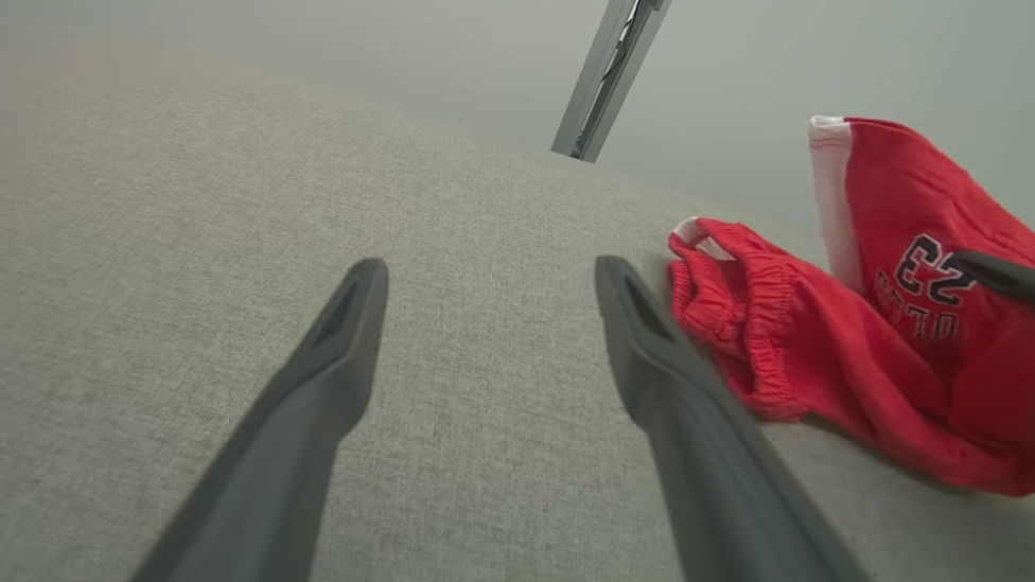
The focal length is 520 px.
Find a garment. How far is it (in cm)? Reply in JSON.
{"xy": [882, 339], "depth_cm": 24.1}
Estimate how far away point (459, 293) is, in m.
0.252
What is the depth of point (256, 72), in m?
0.417
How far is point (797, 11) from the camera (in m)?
0.642
